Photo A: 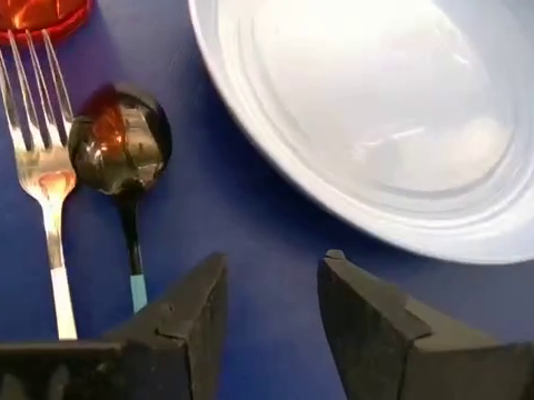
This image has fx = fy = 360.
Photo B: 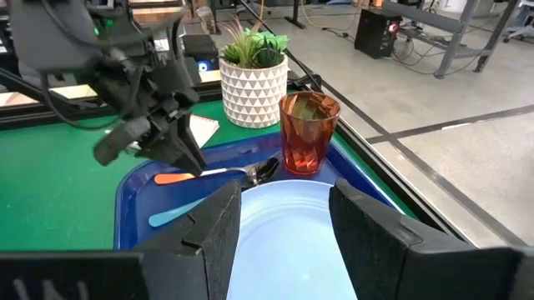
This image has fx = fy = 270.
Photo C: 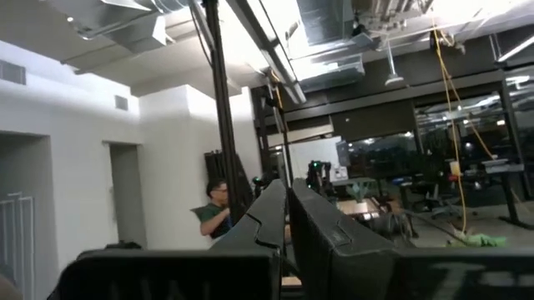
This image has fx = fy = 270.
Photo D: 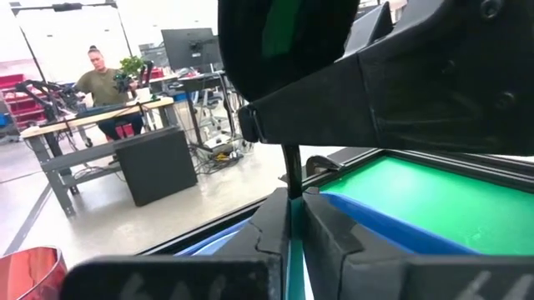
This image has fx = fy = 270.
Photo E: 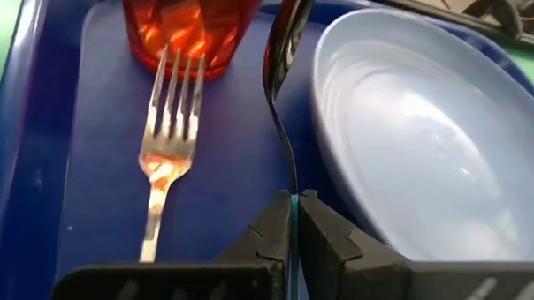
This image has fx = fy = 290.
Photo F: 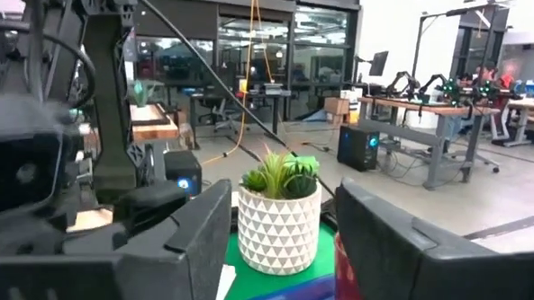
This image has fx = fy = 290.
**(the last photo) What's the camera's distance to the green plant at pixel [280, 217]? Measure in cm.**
41.1 centimeters.

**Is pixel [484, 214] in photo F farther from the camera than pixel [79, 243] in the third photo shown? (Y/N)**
N.

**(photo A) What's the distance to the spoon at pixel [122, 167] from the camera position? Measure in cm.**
13.9 centimeters.

